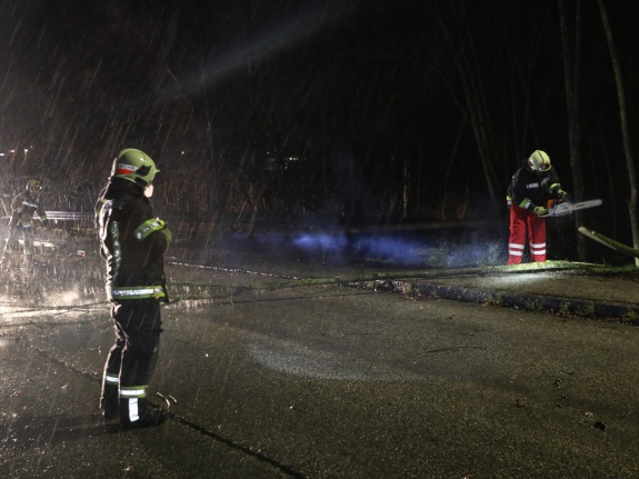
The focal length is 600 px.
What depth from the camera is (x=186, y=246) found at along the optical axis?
56.1ft

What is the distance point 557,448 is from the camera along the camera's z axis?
3.50m

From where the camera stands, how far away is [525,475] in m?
3.17

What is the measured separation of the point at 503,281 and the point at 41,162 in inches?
1336

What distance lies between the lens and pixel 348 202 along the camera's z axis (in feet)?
72.4

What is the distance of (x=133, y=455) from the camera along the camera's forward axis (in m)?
3.59

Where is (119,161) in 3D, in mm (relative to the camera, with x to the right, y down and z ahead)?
(-1350, -525, 4067)

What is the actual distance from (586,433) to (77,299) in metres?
7.47

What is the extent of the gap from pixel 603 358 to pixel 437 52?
1520 cm

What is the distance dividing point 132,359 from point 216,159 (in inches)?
661

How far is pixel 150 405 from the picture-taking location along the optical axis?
441 cm

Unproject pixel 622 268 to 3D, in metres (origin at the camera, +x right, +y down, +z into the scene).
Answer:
(4.84, 0.46, 9.47)

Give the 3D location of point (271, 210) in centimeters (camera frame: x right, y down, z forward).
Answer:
(-182, -110, 2282)

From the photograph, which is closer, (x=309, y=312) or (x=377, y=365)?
(x=377, y=365)

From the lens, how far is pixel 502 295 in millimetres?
7713

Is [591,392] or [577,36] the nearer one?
[591,392]

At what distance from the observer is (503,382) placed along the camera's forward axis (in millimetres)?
4705

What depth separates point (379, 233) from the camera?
17.7 m

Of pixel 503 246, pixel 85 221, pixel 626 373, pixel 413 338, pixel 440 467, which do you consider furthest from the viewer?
pixel 85 221

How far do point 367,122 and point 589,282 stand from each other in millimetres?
15172

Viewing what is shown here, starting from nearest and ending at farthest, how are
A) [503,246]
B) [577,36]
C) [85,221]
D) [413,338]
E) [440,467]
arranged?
1. [440,467]
2. [413,338]
3. [577,36]
4. [503,246]
5. [85,221]

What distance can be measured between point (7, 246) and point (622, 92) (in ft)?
49.3
